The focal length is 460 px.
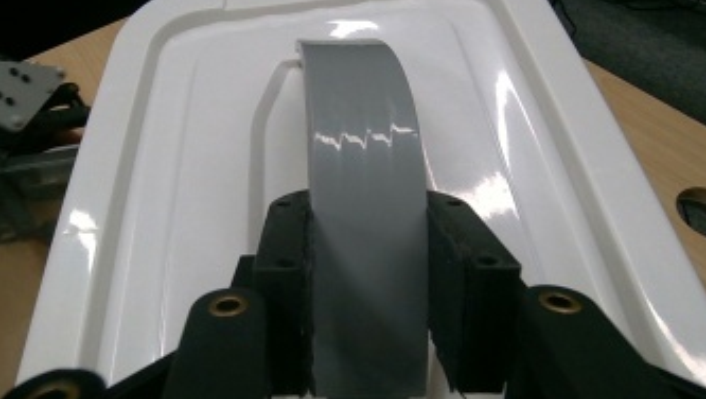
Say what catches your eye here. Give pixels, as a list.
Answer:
- grey handle (365, 217)
- white lid (164, 153)

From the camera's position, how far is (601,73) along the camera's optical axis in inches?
17.96

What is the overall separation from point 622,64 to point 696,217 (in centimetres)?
131.7

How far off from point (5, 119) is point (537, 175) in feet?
0.953

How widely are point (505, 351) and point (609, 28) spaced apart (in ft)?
5.994

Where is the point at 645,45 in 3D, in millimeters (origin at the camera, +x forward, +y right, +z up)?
(1528, 941, 496)

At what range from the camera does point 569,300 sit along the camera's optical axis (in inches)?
2.62

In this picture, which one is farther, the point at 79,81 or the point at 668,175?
the point at 79,81

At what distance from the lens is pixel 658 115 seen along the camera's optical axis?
16.70 inches

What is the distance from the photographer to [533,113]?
0.445ft

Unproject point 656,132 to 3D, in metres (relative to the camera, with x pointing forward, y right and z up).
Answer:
(0.413, 0.262, 0.058)

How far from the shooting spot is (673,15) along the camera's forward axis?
1.622m

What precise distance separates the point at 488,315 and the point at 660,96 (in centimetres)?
162.1

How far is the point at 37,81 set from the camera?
0.900 feet

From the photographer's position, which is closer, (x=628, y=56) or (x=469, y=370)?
(x=469, y=370)

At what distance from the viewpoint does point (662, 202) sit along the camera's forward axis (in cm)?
37.0

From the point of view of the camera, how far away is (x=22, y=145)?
0.920 ft

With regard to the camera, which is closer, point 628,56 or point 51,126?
point 51,126
